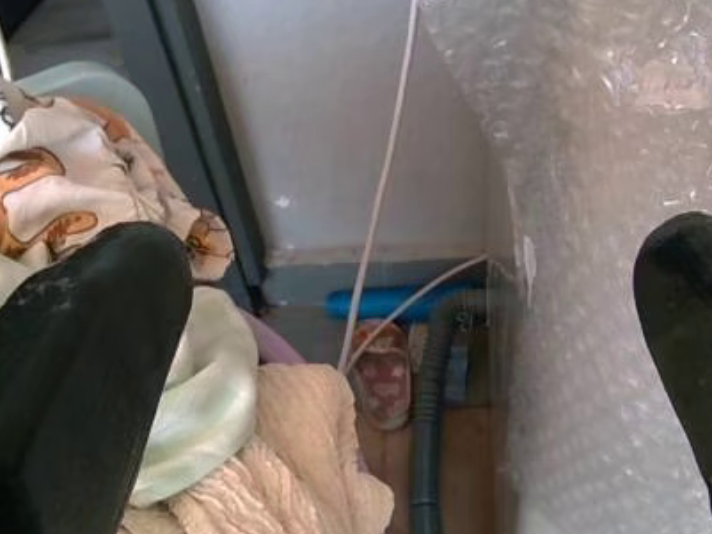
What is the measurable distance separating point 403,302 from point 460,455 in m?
0.211

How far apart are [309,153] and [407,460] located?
1.312ft

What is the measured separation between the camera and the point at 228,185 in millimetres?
925

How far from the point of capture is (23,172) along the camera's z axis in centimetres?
27.3

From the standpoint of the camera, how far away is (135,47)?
0.773 metres

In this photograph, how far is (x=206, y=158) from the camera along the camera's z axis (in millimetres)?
900

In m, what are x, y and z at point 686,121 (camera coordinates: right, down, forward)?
(0.083, -0.036, 0.178)

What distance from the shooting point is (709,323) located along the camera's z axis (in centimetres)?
8.3

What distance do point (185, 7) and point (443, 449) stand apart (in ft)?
1.953

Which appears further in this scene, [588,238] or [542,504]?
[542,504]

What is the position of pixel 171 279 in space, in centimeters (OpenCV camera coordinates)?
(-2.5, 0.2, 9.9)

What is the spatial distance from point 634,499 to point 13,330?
0.845 ft

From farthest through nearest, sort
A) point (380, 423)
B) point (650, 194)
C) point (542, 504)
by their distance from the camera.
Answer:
1. point (380, 423)
2. point (542, 504)
3. point (650, 194)

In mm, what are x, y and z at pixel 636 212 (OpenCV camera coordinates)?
(75, -15, 193)

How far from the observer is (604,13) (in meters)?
0.177

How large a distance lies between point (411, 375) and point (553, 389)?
2.294 ft

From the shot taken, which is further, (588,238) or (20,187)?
(20,187)

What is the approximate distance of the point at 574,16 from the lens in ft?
0.604

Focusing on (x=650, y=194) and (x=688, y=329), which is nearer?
(x=688, y=329)

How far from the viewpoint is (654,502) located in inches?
10.59

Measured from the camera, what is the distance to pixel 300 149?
0.891m

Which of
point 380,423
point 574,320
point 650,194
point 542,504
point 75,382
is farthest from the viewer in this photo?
point 380,423

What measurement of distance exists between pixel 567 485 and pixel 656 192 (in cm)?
14.5
